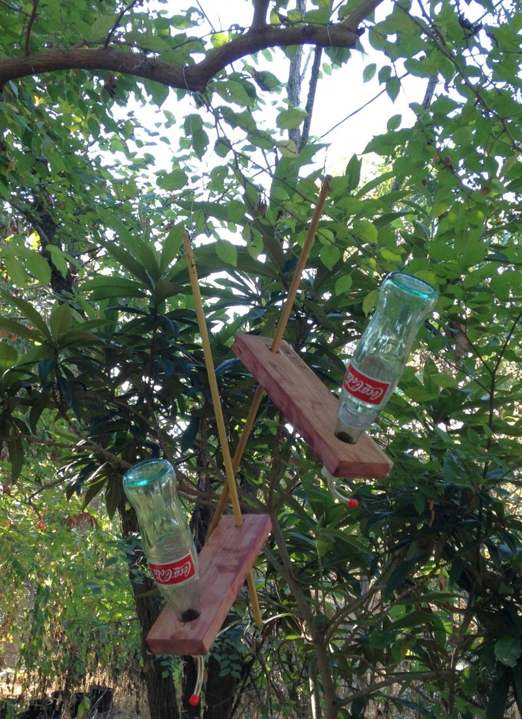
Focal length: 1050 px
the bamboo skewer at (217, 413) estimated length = 16.5 in
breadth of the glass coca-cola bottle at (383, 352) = 1.9 in
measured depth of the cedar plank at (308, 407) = 42.8 in
